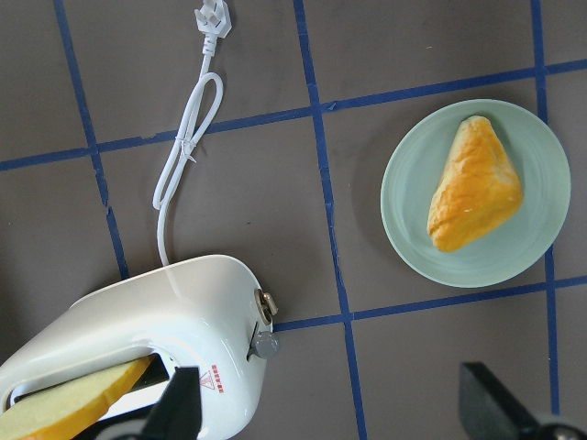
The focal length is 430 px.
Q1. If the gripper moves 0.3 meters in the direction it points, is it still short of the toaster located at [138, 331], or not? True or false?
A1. false

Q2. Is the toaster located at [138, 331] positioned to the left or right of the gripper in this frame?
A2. left

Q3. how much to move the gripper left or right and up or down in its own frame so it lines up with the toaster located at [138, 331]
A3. left by 0.135 meters, then down by 0.049 meters

